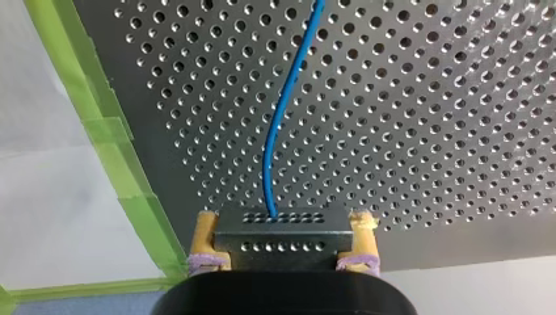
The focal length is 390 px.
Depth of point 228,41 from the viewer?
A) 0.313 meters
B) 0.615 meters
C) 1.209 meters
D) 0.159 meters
A
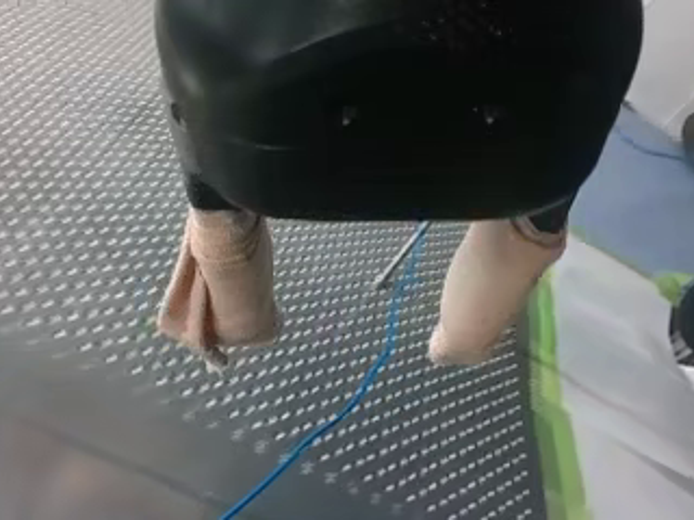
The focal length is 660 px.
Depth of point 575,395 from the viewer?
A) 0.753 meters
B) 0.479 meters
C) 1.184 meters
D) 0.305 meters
A
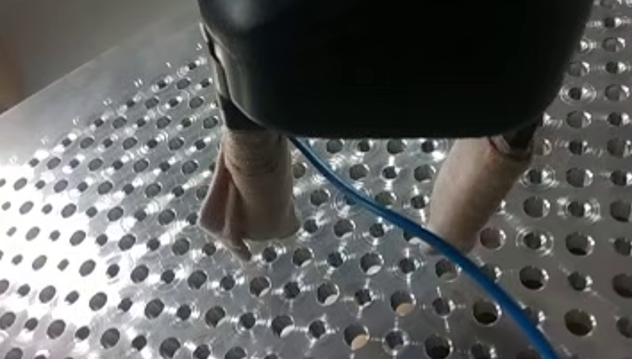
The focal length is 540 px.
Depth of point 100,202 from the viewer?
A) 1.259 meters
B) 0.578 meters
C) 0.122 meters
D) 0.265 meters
D
